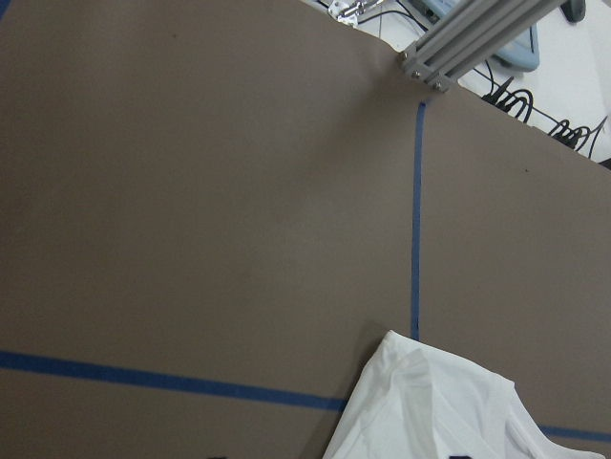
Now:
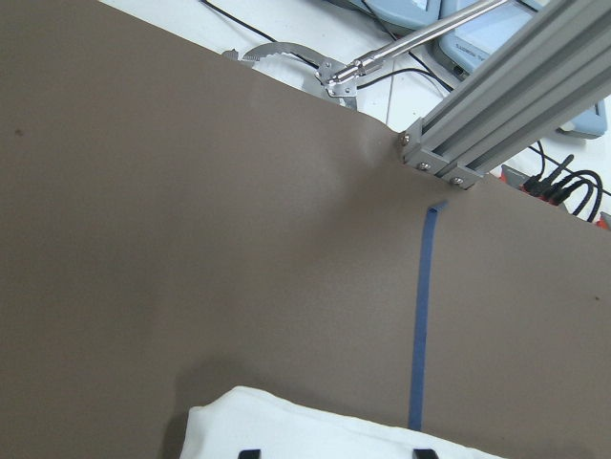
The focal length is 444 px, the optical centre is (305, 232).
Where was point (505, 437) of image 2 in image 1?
[469, 244]
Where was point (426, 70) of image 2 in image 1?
[406, 12]
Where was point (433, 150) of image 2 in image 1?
[424, 62]
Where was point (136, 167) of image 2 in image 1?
[245, 64]
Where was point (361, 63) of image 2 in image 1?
[360, 4]
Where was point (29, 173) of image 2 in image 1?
[186, 63]
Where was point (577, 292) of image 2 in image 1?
[513, 166]
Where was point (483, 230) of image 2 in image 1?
[454, 122]
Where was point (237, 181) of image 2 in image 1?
[303, 77]
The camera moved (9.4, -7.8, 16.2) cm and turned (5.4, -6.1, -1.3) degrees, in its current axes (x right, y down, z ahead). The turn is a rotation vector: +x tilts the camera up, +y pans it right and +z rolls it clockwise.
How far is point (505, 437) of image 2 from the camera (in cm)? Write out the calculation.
In image 1: (469, 244)
Lens distortion: small
Corrected for the turn = (469, 244) rotated by (-5.4, 6.1, 1.3) degrees = (526, 292)
Disparity in y = 292 − 437 = -145 px
Pixels from centre = 292 − 232 = 60 px
Depth = (focal length × move down − pixels from centre × move ahead) / disparity = (444 × (-7.8) − 60 × 16.2) / (-145) = (-3463.2 − 972) / (-145) = -4435.2 / (-145) = 30.6 cm
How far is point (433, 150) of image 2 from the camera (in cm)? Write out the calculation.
In image 1: (424, 62)
Lens distortion: small
Corrected for the turn = (424, 62) rotated by (-5.4, 6.1, 1.3) degrees = (475, 107)
Disparity in y = 107 − 150 = -43 px
Pixels from centre = 107 − 232 = -125 px
Depth = (focal length × move down − pixels from centre × move ahead) / disparity = (444 × (-7.8) − (-125) × 16.2) / (-43) = (-3463.2 − (-2025)) / (-43) = -1438.2 / (-43) = 33.4 cm
